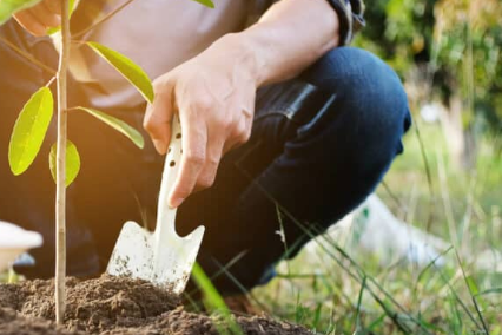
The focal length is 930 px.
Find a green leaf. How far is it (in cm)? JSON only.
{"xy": [30, 130], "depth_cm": 70.9}
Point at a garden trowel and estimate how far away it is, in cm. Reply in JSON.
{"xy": [164, 240], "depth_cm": 86.6}
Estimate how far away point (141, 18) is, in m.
1.04
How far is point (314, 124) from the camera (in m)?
1.04
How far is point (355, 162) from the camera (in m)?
1.05
